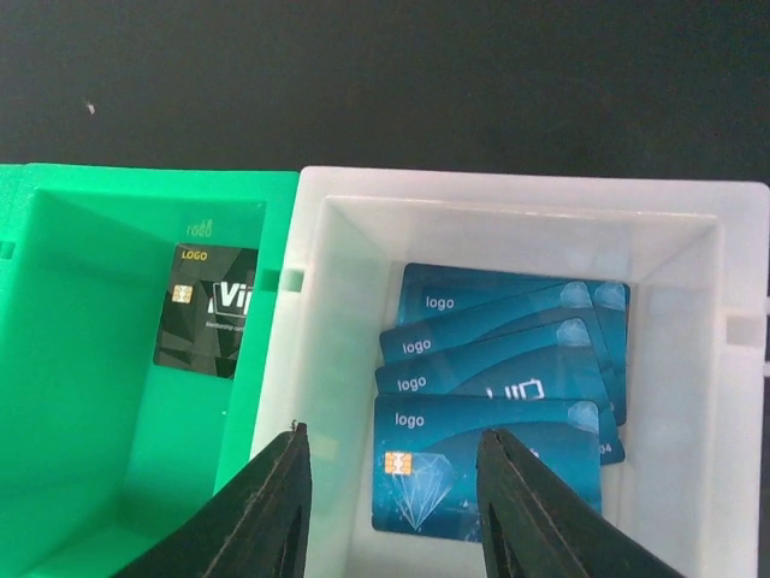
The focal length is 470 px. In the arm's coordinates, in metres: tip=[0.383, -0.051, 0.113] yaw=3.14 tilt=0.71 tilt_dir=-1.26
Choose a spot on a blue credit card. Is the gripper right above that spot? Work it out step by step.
Blue credit card: pixel (426, 434)
Where the gripper would land: (455, 424)
Error right in the image ~ -0.012 m
Error up in the image ~ -0.004 m
Image right, in the arm's axes = (cos(yaw), sin(yaw)) = (cos(3.14), sin(3.14)) = (-1.000, 0.002)
Image up, in the arm's axes = (-sin(yaw), cos(yaw)) = (-0.002, -1.000)
Move = error right * image right + error up * image up = -0.012 * (-1.000, 0.002) + (-0.004) * (-0.002, -1.000) = (0.012, 0.004) m
Target = tip + move = (0.383, -0.051) + (0.012, 0.004) = (0.395, -0.047) m
Length of the move = sqrt(0.012**2 + 0.004**2) = 0.013 m
Lined up (within 0.02 m)? 0.013 < 0.02, so yes
